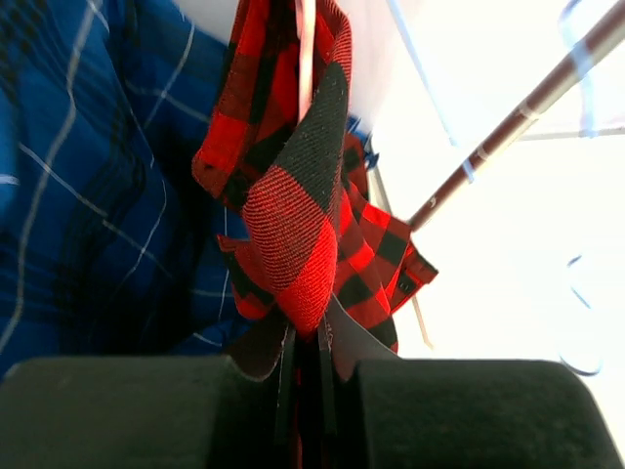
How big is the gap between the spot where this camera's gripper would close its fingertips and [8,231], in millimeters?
148

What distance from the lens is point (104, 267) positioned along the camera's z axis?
0.956 ft

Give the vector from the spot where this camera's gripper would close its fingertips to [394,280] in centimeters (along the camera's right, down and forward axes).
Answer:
(11.5, 4.1, 38.8)

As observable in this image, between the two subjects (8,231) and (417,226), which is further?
(417,226)

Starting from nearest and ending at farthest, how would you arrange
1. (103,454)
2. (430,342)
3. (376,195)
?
(103,454) < (430,342) < (376,195)

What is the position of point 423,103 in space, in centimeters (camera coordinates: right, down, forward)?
(17.3, -21.3, 59.8)

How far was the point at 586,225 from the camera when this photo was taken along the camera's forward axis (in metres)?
0.677

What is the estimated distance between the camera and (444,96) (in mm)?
591

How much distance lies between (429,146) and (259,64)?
1.942 ft

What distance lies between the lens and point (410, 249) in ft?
1.861

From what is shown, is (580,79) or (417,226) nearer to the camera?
(580,79)

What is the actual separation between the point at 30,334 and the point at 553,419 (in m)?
0.239

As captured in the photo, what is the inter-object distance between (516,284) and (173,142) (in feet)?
1.809

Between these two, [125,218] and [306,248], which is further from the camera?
[125,218]

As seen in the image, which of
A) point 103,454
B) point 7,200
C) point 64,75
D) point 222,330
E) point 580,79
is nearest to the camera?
point 103,454

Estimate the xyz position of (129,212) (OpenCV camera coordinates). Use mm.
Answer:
(-145, -20, 297)

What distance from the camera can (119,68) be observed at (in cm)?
30.9

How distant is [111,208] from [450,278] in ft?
1.620

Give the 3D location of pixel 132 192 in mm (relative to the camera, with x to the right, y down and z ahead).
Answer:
(-140, -35, 292)

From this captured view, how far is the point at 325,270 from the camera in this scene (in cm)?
9.9

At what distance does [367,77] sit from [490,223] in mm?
327

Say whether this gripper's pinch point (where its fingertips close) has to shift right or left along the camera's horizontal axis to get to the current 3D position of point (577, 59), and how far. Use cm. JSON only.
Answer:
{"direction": "right", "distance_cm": 18.3}

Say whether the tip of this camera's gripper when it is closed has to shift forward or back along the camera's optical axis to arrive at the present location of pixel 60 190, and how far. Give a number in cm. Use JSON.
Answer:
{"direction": "forward", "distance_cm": 7.3}

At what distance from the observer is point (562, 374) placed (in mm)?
34

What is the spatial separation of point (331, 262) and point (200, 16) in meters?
0.387

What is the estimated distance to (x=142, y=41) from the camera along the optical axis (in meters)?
0.315

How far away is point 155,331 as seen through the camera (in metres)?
0.431
